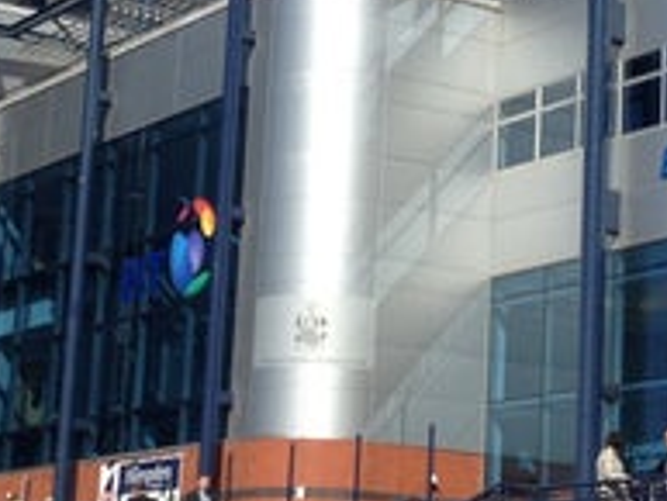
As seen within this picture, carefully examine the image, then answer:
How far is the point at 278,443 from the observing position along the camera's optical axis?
35504 millimetres

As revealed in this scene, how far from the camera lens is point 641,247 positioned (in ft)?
109

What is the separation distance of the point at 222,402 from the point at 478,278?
13.4ft

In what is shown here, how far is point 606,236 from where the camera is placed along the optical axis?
33386 mm

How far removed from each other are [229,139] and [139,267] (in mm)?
4848

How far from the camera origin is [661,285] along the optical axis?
108 ft

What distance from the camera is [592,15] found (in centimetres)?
3382

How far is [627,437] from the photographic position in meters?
32.9

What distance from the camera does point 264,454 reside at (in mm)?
35611

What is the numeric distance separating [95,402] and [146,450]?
2.51 meters

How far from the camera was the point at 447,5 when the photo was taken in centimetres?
3701

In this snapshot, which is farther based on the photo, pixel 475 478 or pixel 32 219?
pixel 32 219

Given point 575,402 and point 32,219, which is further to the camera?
point 32,219

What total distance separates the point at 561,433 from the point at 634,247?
2.97m

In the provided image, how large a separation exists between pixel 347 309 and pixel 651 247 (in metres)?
4.79

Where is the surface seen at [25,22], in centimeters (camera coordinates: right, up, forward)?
(-556, 414, 4616)

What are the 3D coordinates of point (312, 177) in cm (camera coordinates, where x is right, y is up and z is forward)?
(-29, 104, 3621)

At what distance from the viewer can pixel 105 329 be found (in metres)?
42.6

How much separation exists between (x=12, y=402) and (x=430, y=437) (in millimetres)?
13135

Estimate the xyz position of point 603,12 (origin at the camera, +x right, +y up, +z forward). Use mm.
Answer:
(3603, 3189, 33661)
